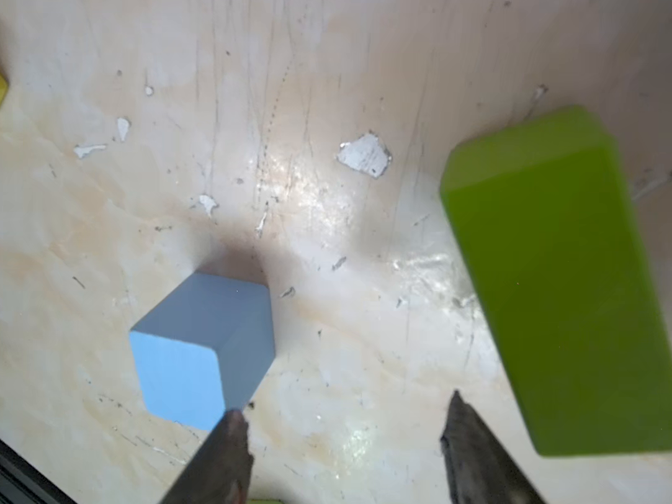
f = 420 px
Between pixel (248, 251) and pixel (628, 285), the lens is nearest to pixel (628, 285).
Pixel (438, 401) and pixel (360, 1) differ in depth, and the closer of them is pixel (360, 1).
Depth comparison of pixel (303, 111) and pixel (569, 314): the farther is pixel (303, 111).
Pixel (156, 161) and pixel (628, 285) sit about 130 millimeters from each other.
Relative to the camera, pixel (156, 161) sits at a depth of 134 millimeters.
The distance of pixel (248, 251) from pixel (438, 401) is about 75 millimeters.
